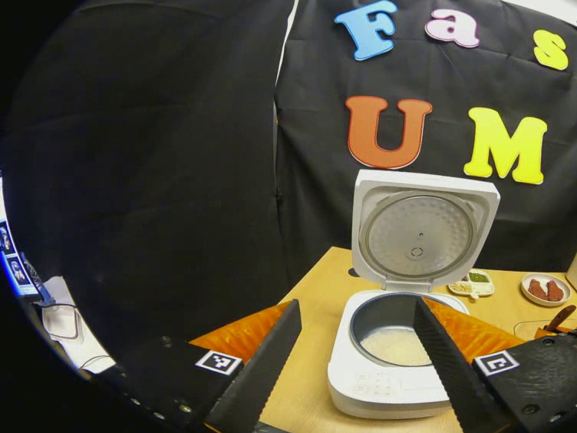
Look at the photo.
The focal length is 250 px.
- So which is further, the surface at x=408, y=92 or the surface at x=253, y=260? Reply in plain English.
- Of the surface at x=408, y=92 and the surface at x=253, y=260, the more remote from the camera is the surface at x=253, y=260.
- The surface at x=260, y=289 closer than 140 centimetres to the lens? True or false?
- True.
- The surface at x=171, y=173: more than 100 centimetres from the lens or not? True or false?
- False.
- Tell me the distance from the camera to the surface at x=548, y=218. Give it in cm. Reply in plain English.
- Along the camera's viewing axis, the surface at x=548, y=218 is 52.8 centimetres out.
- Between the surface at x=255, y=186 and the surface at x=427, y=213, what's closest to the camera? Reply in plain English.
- Looking at the surface at x=255, y=186 and the surface at x=427, y=213, what sits nearer the lens is the surface at x=427, y=213.
